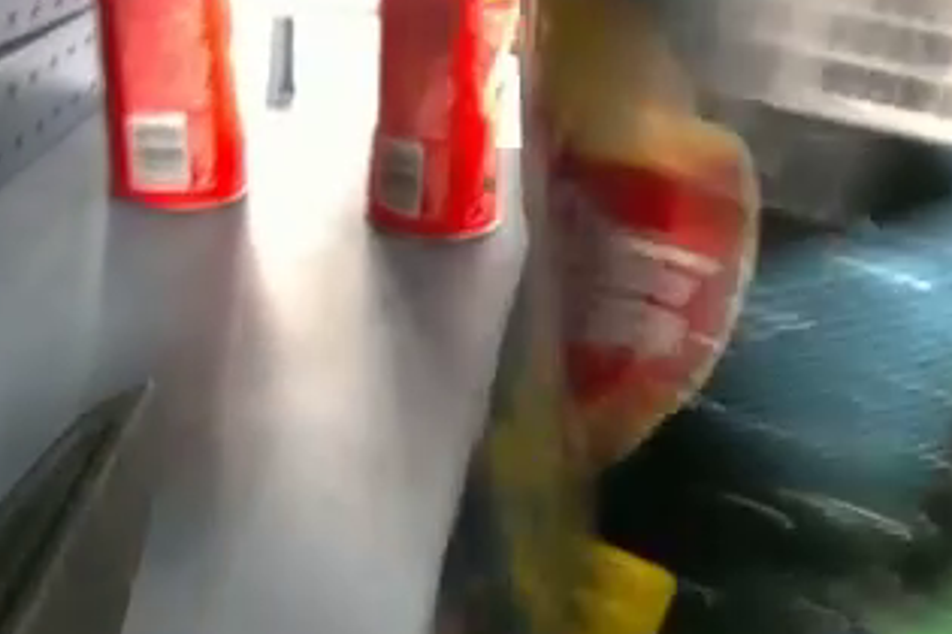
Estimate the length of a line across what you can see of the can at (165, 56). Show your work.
Real size ≈ 5.6 cm
Edge pixels: (105, 61), (229, 51)
Size in pixels = √((229 − 105)² + (61 − 51)²) = 124 px
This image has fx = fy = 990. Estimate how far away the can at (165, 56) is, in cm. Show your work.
Depth = focal length × real size ÷ size in pixels = 990 × 5.6 ÷ 124 = 44.7 cm
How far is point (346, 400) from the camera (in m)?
0.369
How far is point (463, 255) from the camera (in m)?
0.487
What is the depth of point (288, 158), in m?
0.568
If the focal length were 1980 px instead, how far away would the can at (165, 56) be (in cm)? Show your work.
Depth = focal length × real size ÷ size in pixels = 1980 × 5.6 ÷ 124 = 89.4 cm
